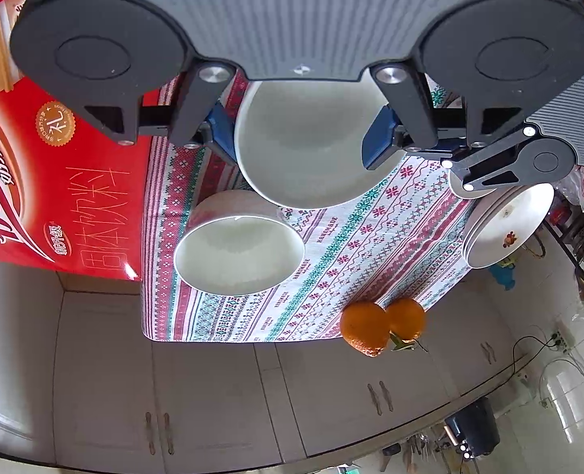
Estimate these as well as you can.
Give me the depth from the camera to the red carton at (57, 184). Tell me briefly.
The depth of the red carton at (57, 184) is 21.1 centimetres.

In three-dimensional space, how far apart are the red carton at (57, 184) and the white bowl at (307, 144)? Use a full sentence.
As the crow flies, the red carton at (57, 184) to the white bowl at (307, 144) is 23.0 centimetres.

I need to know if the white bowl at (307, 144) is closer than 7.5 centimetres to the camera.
No

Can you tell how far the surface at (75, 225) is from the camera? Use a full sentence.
From the lens, the surface at (75, 225) is about 24.9 centimetres away.

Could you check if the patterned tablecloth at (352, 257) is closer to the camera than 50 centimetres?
Yes

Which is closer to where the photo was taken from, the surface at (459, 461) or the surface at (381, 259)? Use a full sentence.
When the surface at (459, 461) and the surface at (381, 259) are compared by distance to the camera, the closer is the surface at (381, 259).

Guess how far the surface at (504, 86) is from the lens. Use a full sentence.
The image puts the surface at (504, 86) at a depth of 4.7 centimetres.

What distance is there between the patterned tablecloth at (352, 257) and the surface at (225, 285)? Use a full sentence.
distance from the patterned tablecloth at (352, 257) to the surface at (225, 285) is roughly 17.4 centimetres

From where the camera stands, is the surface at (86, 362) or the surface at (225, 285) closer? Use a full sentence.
Measured from the camera, the closer of the surface at (86, 362) and the surface at (225, 285) is the surface at (225, 285).

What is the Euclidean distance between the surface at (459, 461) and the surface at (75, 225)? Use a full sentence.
The surface at (75, 225) lies at a distance from the surface at (459, 461) of about 218.9 centimetres.

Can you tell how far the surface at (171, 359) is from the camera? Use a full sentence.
The z-distance from the camera to the surface at (171, 359) is 93.1 centimetres.

